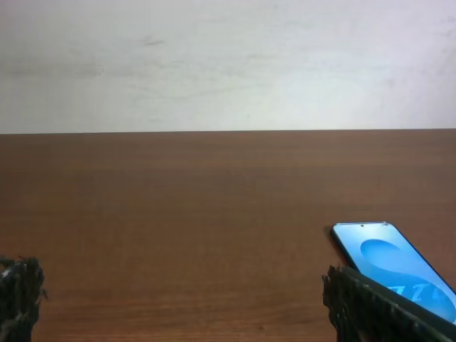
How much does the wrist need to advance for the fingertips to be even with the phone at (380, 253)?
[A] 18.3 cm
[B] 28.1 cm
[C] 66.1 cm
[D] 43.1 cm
[A]
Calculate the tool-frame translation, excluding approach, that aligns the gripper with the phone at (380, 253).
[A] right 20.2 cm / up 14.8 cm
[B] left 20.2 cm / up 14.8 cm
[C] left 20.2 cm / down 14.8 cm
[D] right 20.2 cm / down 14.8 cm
[D]
